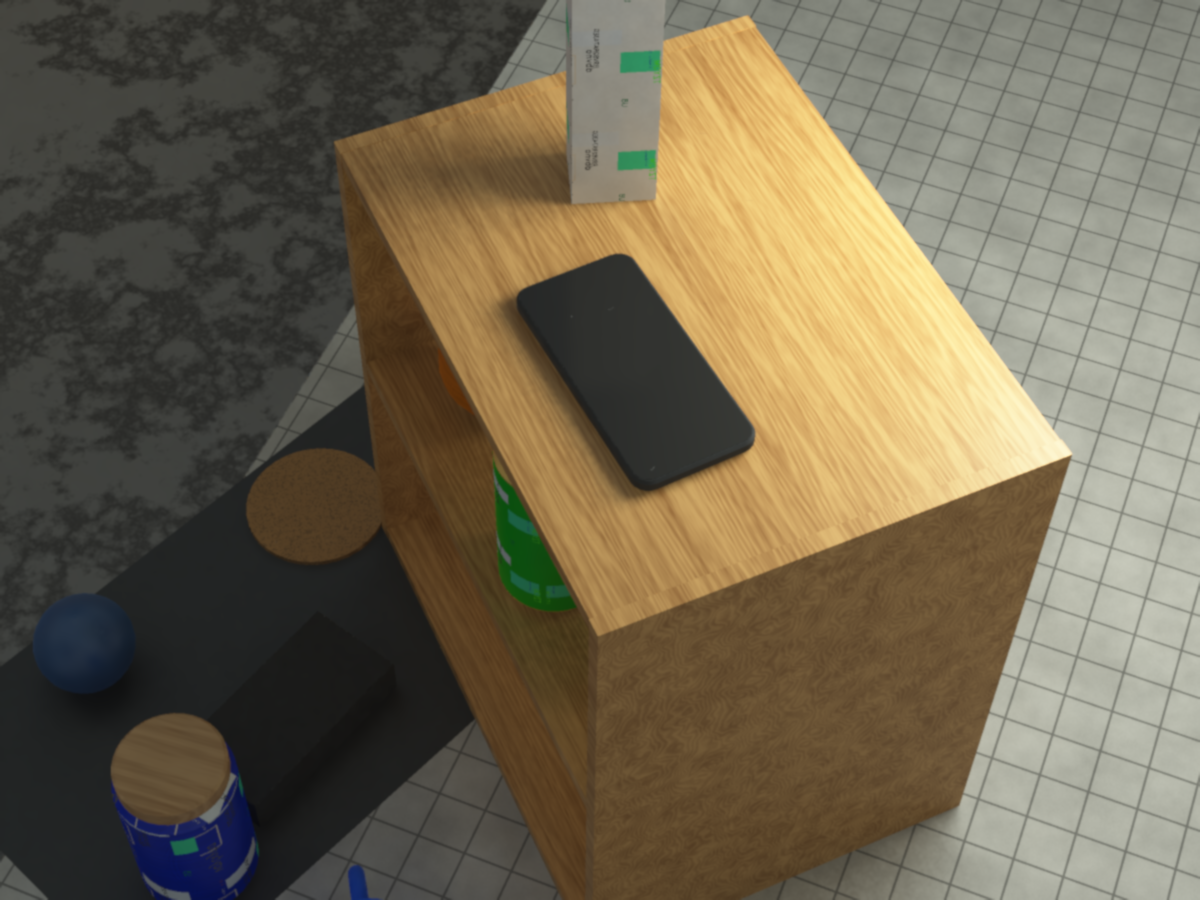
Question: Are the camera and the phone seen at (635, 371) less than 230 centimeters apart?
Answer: yep

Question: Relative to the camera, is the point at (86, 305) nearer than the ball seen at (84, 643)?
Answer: nope

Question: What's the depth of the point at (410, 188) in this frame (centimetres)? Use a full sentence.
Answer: The depth of the point at (410, 188) is 116 centimeters.

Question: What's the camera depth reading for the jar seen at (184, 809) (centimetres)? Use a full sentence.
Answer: The jar seen at (184, 809) lies at roughly 121 centimeters from the camera.

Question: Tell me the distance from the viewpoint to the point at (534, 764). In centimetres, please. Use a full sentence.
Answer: The scene depth at the point at (534, 764) is 136 centimeters.

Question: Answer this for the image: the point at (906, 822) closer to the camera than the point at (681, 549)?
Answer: nope

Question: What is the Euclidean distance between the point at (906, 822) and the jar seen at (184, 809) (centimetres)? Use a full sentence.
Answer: The straight-line distance between the point at (906, 822) and the jar seen at (184, 809) is 46 centimeters.

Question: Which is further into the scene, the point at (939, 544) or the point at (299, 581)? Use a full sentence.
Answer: Seen from the camera, of the point at (939, 544) and the point at (299, 581) the further one is the point at (299, 581).

